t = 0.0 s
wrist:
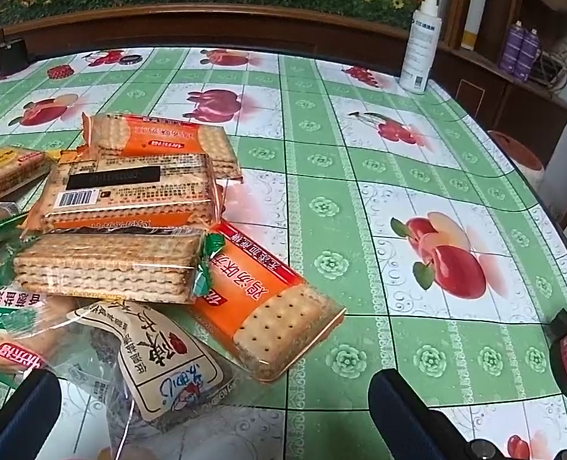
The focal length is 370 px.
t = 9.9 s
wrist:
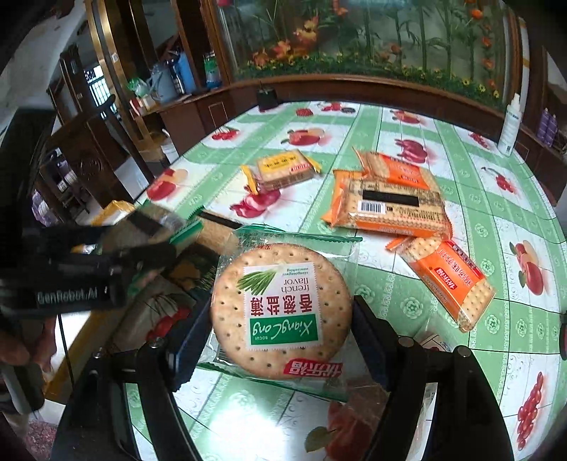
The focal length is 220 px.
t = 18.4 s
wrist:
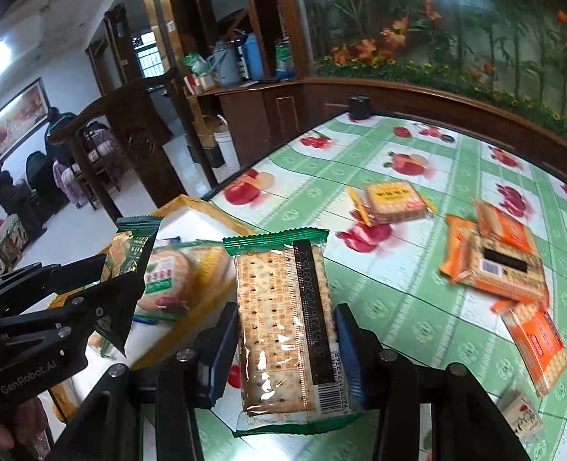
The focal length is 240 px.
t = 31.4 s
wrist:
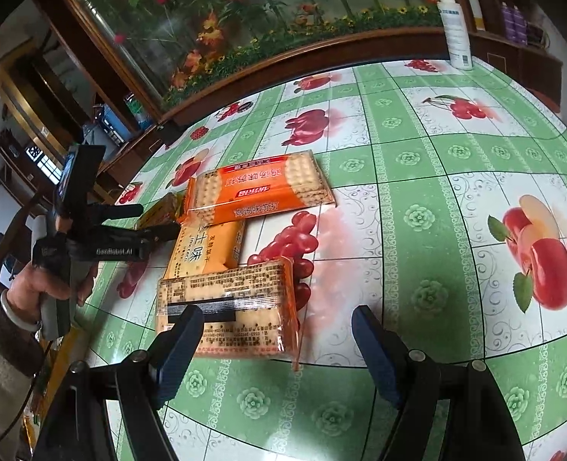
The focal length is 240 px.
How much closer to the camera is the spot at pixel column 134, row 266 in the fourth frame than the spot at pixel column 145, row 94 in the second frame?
37.6 inches

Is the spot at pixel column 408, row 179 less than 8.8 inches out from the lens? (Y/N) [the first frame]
N

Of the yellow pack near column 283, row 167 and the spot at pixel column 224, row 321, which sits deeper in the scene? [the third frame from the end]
the yellow pack near column 283, row 167

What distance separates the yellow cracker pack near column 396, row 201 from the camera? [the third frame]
~10.8 inches

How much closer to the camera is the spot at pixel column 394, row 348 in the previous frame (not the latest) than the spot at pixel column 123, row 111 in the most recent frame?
36.7 inches

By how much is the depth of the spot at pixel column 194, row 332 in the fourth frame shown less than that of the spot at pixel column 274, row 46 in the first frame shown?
39.5 inches

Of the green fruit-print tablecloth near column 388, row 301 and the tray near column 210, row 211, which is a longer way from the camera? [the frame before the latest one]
the tray

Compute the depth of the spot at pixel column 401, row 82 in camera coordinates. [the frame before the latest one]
~36.8 inches

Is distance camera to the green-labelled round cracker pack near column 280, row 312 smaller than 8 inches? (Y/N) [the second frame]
Y

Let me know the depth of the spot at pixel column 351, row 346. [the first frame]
~7.3 inches

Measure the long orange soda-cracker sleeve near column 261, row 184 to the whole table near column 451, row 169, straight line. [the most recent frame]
~6.0 inches

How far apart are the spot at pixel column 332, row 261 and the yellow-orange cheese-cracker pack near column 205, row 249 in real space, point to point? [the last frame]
~3.8 inches

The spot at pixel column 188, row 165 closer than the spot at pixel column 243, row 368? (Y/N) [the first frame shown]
N

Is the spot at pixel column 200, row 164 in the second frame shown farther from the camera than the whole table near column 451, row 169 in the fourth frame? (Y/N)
Y

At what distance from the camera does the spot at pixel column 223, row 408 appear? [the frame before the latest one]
~6.2 inches

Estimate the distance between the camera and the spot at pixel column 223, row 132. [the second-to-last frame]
~70.8 inches

